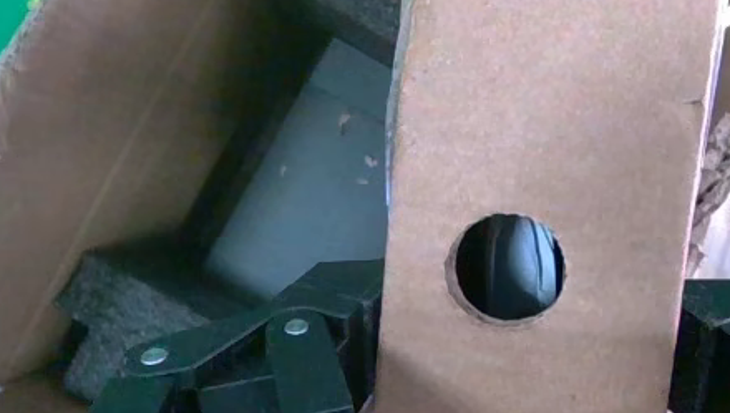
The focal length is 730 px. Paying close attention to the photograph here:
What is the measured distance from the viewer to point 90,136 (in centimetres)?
41.6

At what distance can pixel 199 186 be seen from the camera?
0.602 metres

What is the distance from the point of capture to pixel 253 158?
608 mm

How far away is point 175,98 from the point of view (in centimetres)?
48.8

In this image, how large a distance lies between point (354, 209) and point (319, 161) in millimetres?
46

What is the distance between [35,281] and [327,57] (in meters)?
0.248

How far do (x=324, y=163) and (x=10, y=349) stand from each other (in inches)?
9.53

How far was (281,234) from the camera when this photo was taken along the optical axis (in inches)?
22.61

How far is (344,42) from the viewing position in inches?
21.34

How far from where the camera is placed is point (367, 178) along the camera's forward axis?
568 millimetres

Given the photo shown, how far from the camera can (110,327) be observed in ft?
1.555

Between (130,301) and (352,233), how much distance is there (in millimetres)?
172

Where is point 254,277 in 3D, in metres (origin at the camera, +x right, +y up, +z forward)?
(-0.083, -0.056, 0.577)

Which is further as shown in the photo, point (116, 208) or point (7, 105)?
point (116, 208)

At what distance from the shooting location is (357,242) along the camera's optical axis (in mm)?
570

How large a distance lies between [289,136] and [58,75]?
0.752ft

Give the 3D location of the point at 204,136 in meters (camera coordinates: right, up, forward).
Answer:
(-0.117, 0.052, 0.563)

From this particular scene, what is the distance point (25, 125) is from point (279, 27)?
0.850ft

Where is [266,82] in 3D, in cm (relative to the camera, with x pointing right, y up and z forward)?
(-7.8, 10.1, 60.7)
